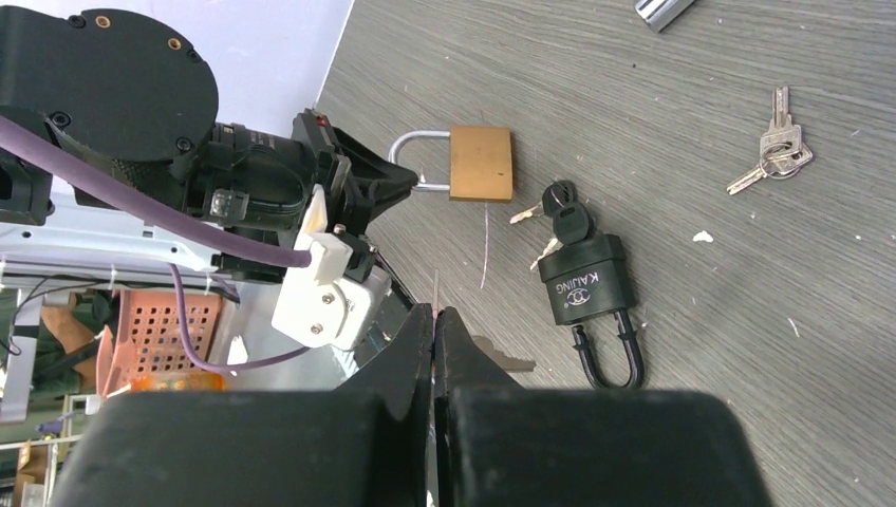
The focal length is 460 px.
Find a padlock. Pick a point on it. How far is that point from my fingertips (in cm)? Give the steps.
Where the fingertips would meet: at (433, 314), depth ~ 14.9 cm
Padlock: at (480, 142), depth ~ 36.9 cm
Ahead = object depth - fingertip depth = 36.9 - 14.9 = 22.0 cm
Right of the fingertips ~ 3.3 cm
Down from the fingertips ~ -11.3 cm
Straight-line distance = sqrt(ahead**2 + right**2 + down**2) = sqrt(22.0**2 + 3.3**2 + (-11.3)**2) = 25.0 cm
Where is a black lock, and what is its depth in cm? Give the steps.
Position in the image: (583, 271)
Edge pixels: (547, 290), (626, 269)
Size in pixels = sqrt((626 - 547)**2 + (290 - 269)**2) = 82 px
Real size ~ 5.2 cm
Depth = focal length * real size / size in pixels = 460 * 5.2 / 82 = 29.2 cm
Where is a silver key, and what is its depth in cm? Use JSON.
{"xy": [785, 132], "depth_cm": 23.6}
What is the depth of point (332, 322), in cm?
21.5
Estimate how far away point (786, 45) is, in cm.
24.4
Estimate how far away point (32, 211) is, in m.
0.204
